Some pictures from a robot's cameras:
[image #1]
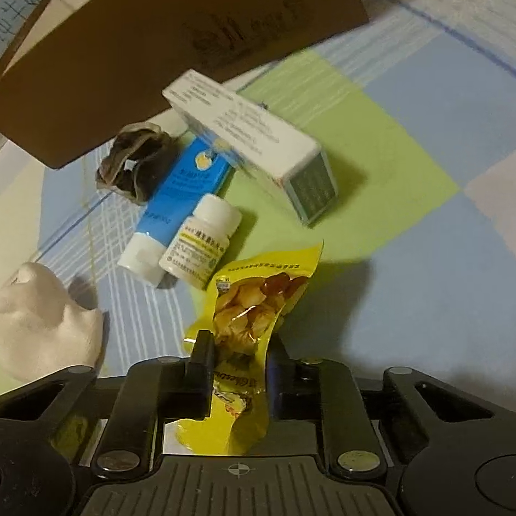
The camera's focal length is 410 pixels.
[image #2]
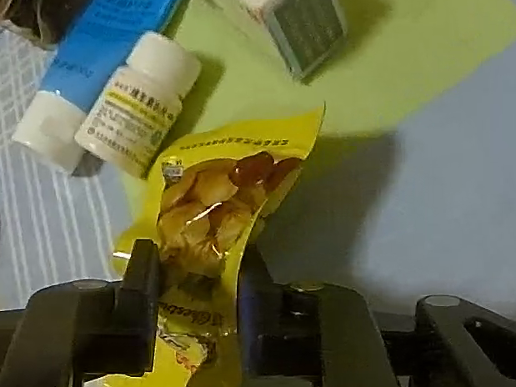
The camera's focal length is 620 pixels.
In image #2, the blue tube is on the left.
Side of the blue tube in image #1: left.
